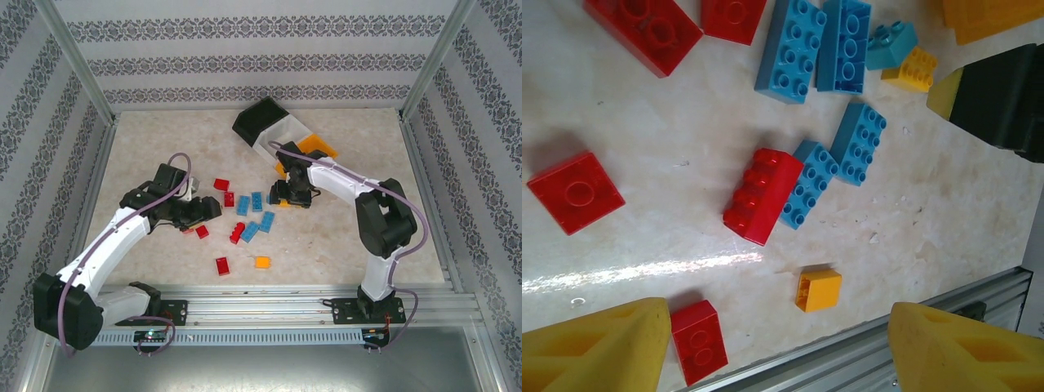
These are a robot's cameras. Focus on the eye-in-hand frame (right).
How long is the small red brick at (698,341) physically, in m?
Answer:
close to 0.052 m
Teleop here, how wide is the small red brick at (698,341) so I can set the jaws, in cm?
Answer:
3.2 cm, roughly.
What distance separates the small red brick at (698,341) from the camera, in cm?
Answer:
It's 21.9 cm away.
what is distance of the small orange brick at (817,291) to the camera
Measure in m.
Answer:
About 0.285 m.
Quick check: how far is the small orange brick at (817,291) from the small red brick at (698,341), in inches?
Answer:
My estimate is 4.5 in.
